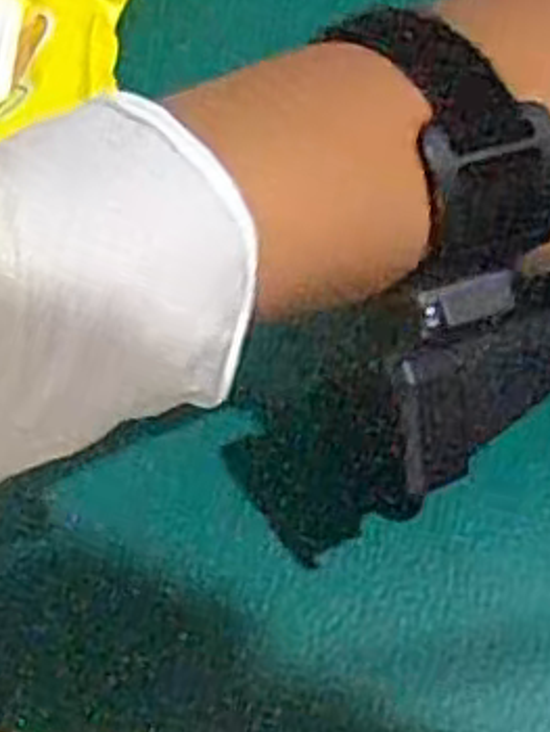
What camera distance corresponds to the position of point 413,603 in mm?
309

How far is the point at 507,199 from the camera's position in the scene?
26.8 cm

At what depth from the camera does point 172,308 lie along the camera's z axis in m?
0.214

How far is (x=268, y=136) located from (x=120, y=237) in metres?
0.057

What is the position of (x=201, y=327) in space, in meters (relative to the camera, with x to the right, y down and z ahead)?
(-0.014, -0.007, 0.219)

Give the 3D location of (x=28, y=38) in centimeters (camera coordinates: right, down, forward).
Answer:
(-8.0, -10.6, 38.0)

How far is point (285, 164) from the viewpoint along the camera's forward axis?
25.1cm

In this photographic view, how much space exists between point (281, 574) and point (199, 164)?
0.128m

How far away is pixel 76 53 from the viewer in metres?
0.378

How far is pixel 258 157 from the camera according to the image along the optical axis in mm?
252

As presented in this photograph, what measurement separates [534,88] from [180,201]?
0.152 meters

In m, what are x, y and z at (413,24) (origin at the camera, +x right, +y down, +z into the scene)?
(0.032, -0.078, 0.270)

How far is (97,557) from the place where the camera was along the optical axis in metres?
0.301

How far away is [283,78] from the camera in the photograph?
262 mm

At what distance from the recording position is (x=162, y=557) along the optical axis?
30.5 centimetres

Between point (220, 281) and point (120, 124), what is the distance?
38mm
